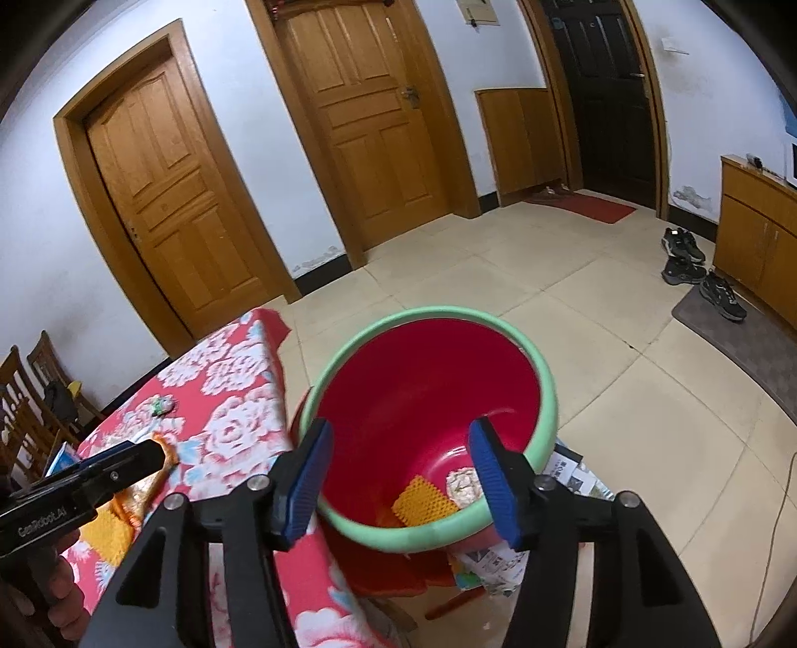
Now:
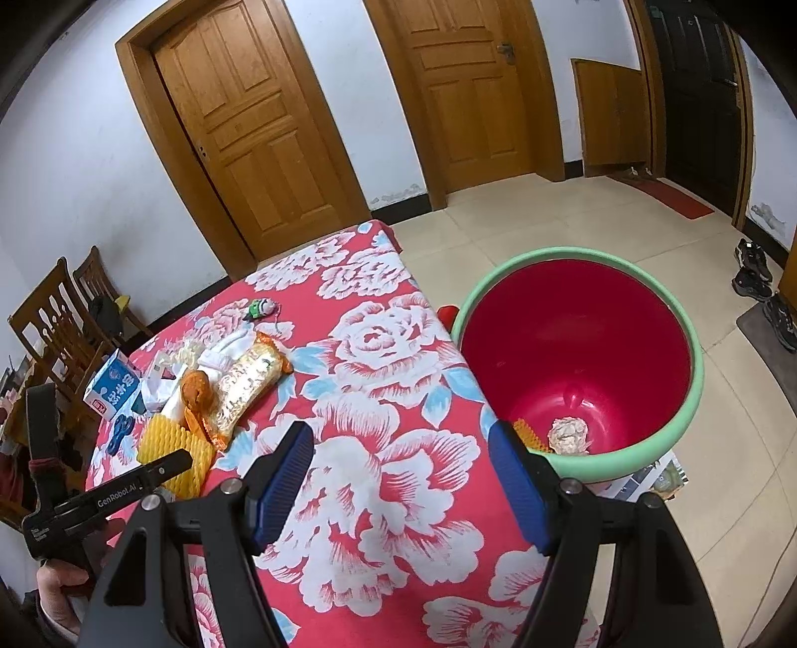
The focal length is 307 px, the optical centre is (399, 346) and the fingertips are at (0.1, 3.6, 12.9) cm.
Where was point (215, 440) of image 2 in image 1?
[132, 519]
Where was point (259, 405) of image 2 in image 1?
[159, 490]
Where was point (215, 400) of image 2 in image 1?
[128, 488]
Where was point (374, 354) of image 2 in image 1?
[228, 445]
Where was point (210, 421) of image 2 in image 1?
[127, 505]
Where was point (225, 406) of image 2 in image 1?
[135, 493]
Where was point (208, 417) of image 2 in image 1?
[126, 502]
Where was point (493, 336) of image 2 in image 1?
[359, 405]
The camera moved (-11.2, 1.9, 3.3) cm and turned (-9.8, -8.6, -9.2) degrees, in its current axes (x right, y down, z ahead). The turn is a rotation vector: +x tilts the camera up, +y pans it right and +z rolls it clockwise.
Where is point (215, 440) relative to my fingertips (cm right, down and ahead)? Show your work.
Same point in image 1: (132, 519)
Lens distortion: too large to triangulate
Estimated depth: about 21.8 cm
Right of the camera: about -15.6 cm
Down from the camera: about 8.0 cm
Offset = (right, down, depth) - fingertips = (-15.6, 8.0, 21.8) - (0.1, 3.6, 12.9) = (-15.7, 4.4, 8.9) cm
Would the fingertips close on that exact spot? no
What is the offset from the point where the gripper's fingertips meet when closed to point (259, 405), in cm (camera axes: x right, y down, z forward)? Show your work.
Same point in image 1: (159, 490)
Lens distortion: too large to triangulate
Estimated depth: about 24.6 cm
Right of the camera: about -12.3 cm
Down from the camera: about 5.1 cm
Offset = (right, down, depth) - fingertips = (-12.3, 5.1, 24.6) - (0.1, 3.6, 12.9) = (-12.4, 1.5, 11.7) cm
Would the fingertips close on that exact spot? no
